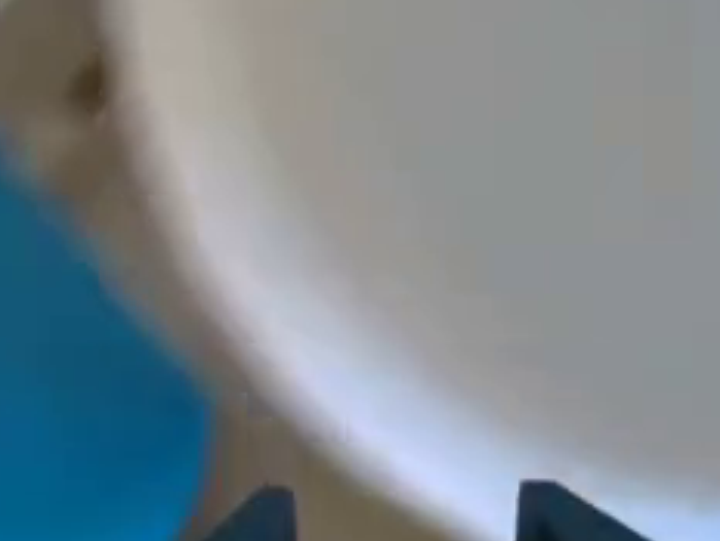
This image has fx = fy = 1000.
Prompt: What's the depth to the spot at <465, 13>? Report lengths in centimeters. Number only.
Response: 16.0

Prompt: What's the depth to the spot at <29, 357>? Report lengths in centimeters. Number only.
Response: 37.3

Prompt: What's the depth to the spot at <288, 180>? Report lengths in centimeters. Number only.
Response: 16.1

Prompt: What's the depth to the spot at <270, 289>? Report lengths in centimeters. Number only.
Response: 15.6

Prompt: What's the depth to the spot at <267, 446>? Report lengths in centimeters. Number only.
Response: 37.1

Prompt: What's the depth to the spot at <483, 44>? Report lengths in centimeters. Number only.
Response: 15.9

